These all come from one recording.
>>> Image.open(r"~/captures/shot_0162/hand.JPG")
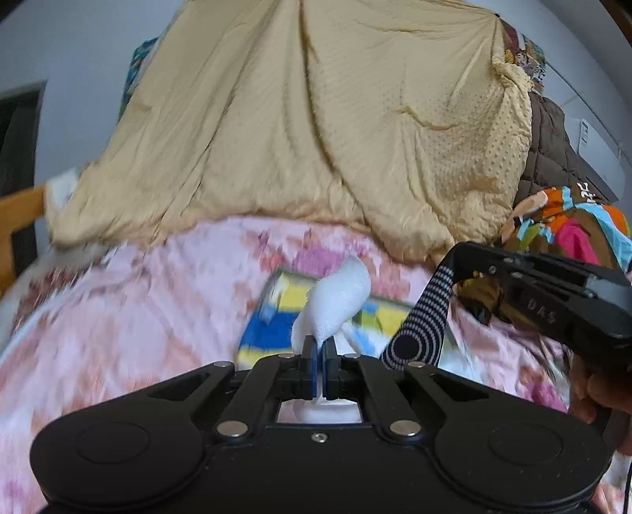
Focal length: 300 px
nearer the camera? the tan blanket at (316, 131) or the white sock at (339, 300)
the white sock

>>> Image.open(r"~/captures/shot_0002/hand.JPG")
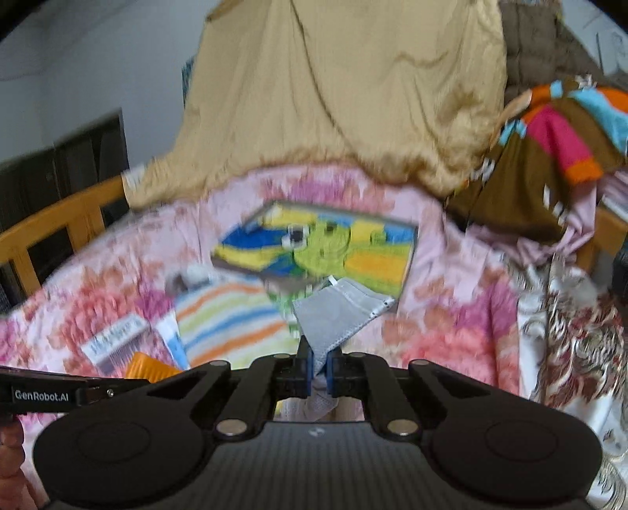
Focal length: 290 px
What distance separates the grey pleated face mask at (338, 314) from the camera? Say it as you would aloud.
fourteen centimetres

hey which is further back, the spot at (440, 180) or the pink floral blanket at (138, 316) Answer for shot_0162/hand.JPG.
the spot at (440, 180)

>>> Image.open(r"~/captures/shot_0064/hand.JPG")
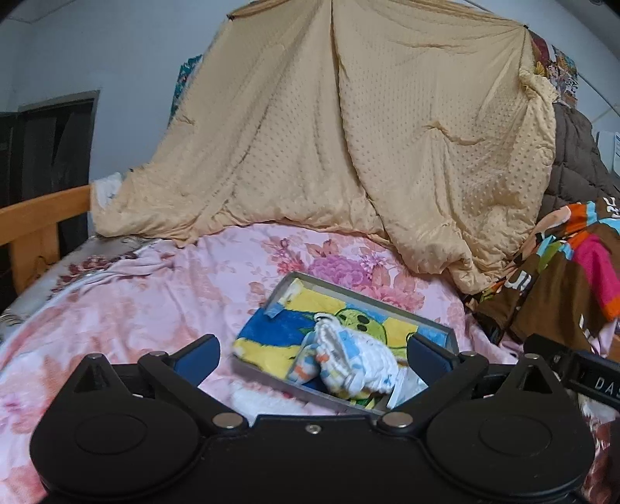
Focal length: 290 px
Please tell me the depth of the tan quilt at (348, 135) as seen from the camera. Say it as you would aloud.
seventy-five centimetres

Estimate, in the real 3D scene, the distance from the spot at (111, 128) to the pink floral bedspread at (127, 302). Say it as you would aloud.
one hundred fifteen centimetres

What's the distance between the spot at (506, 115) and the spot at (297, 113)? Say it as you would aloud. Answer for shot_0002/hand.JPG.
fifty-nine centimetres

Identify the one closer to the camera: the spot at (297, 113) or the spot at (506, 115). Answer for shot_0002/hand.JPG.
the spot at (506, 115)

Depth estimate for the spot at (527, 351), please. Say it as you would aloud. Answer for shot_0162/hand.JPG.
forty-five centimetres

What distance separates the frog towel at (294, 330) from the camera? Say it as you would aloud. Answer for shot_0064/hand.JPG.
forty-eight centimetres

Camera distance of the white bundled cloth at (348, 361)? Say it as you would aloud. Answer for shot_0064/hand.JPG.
thirty-five centimetres

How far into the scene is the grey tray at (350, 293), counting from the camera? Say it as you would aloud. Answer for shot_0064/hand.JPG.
fifty-six centimetres

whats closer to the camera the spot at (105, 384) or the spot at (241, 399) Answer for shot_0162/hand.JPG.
the spot at (241, 399)

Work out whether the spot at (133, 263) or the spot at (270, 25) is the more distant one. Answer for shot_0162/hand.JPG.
the spot at (270, 25)

